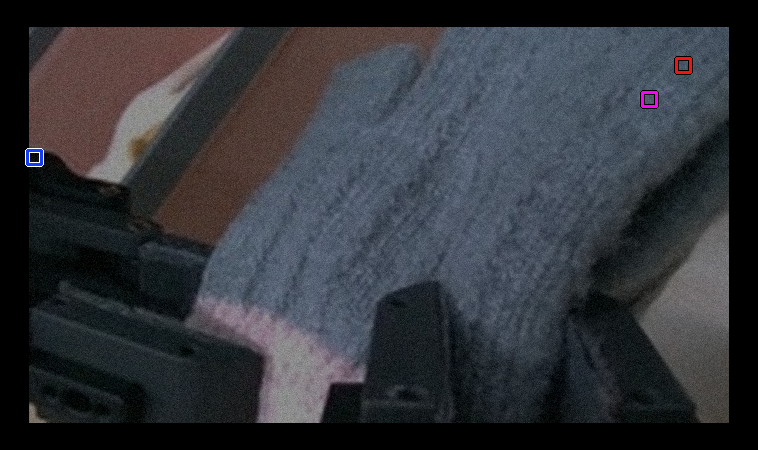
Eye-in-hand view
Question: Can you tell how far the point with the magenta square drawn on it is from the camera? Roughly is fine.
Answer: 92 millimetres

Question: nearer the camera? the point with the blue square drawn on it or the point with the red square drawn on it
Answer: The point with the red square drawn on it

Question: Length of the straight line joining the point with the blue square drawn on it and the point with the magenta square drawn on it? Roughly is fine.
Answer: 157 millimetres

